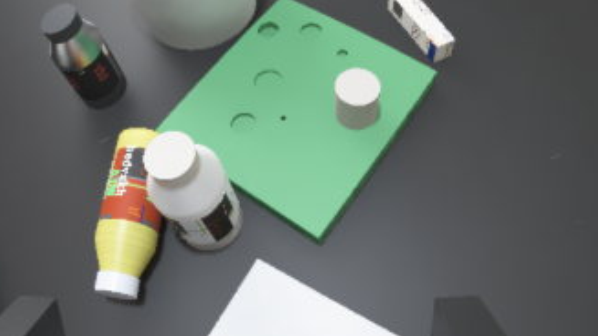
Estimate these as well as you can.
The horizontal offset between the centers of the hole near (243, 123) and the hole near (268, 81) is 0.04 m.
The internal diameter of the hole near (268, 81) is 0.02 m.
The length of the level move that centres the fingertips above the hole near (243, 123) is 0.19 m.
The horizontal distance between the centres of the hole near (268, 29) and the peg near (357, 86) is 0.11 m.
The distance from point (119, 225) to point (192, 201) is 0.07 m.
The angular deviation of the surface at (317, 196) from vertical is 90 degrees.
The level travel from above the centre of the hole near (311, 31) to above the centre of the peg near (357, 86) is 0.09 m.
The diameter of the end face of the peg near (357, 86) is 0.03 m.
